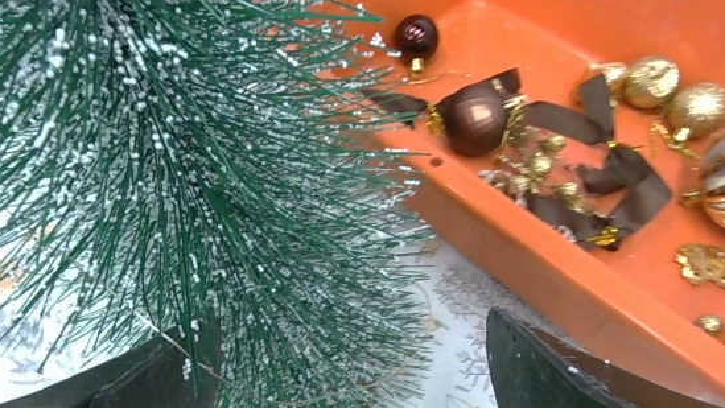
Question: Suppose two copies of the orange tray at x=538, y=4 slid sideways at the same speed in opposite directions. Which way, right or left, is the one that exits the photo last going?
Answer: left

Question: To crop the dark red bauble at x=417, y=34 out of this picture while leaving the tree in, which edge, left or right, should the crop come from?
Answer: right

Question: Suppose the tree gets flicked horizontally so it crosses the whole picture before leaving. Does it go left or right?
Answer: right

Question: Of the dark red bauble and the tree, is the dark red bauble the one that isn't nearer the camera?
Answer: yes

